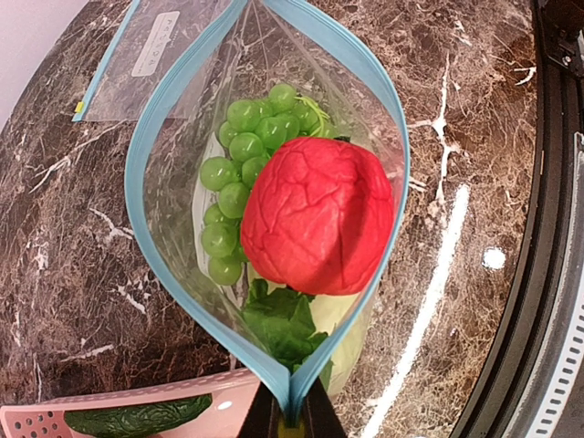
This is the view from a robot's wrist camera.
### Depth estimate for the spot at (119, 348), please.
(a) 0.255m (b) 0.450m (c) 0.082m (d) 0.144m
a

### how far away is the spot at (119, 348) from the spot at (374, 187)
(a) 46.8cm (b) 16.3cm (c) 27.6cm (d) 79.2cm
c

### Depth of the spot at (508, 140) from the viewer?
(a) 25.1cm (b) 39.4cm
a

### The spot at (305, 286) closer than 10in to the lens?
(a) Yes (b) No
a

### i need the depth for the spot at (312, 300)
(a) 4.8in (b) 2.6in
a

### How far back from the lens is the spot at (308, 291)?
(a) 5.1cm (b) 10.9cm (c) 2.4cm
b

